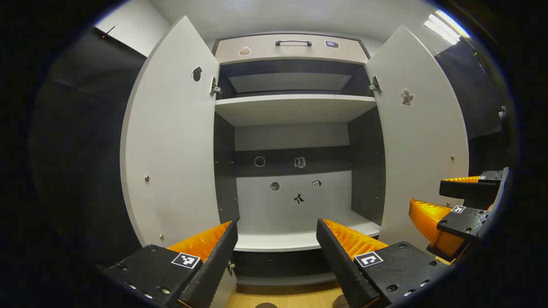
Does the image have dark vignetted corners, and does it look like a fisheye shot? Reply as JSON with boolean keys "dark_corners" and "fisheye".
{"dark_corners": true, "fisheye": true}
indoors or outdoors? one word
Indoors
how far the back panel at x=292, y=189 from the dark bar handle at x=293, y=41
65.4 centimetres
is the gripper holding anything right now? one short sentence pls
No, the gripper is open and isn't holding anything.
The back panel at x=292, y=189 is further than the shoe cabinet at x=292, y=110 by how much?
13.2 centimetres
